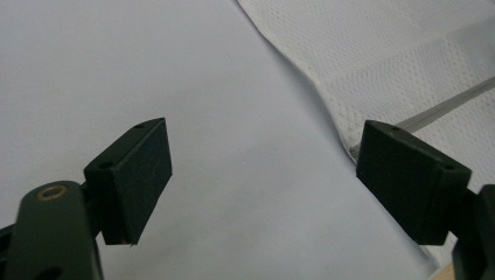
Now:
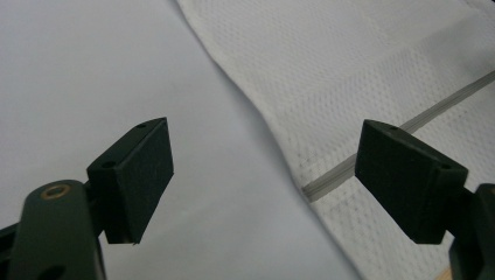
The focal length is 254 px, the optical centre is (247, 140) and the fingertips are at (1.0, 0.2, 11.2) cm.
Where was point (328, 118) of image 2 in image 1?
[370, 92]
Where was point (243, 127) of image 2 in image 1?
[291, 95]
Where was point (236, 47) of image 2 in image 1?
[283, 28]
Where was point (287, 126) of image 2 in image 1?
[336, 94]
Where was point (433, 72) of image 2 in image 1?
[466, 60]
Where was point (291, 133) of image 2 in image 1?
[338, 101]
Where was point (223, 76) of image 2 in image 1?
[273, 51]
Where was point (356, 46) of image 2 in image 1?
[392, 33]
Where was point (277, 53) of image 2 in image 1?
[320, 34]
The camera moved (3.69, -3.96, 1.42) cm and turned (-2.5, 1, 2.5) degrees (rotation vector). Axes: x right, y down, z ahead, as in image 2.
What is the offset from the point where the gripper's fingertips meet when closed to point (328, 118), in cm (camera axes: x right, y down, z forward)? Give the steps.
Match in image 1: (370, 92)
Lens distortion: small
Without the rotation = (370, 92) rotated by (2.5, -1, -2.5) degrees = (363, 76)
Shift in y = 76 - 118 = -42 px
Pixels from centre = 76 - 140 = -64 px
Depth = (focal length * move down - pixels from centre * move ahead) / shift = (254 * (-3.96) - (-64) * 1.42) / (-42) = (-1005.84 - (-90.88)) / (-42) = -914.96 / (-42) = 21.8 cm
Right of the camera = (x - centre x) * depth / focal length = (328 - 247) * 21.8 / 254 = 7.0 cm
Down from the camera = (y - centre y) * depth / focal length = (118 - 140) * 21.8 / 254 = -1.9 cm
From the fingertips = (right, down, depth) - fingertips = (7.0, -1.9, 21.8) - (1.0, 0.2, 11.2) = (6.0, -2.1, 10.6) cm
Would closing now pinch that exact spot? no
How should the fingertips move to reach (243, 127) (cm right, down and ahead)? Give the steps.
Match in image 1: (291, 95)
Lens distortion: small
Without the rotation = (291, 95) rotated by (2.5, -1, -2.5) degrees = (285, 82)
Shift in y = 82 - 127 = -45 px
Pixels from centre = 82 - 140 = -58 px
Depth = (focal length * move down - pixels from centre * move ahead) / shift = (254 * (-3.96) - (-58) * 1.42) / (-45) = (-1005.84 - (-82.36)) / (-45) = -923.48 / (-45) = 20.5 cm
Right of the camera = (x - centre x) * depth / focal length = (243 - 247) * 20.5 / 254 = -0.3 cm
Down from the camera = (y - centre y) * depth / focal length = (127 - 140) * 20.5 / 254 = -1.0 cm
From the fingertips = (right, down, depth) - fingertips = (-0.3, -1.0, 20.5) - (1.0, 0.2, 11.2) = (-1.3, -1.2, 9.3) cm
Would closing now pinch that exact spot? no
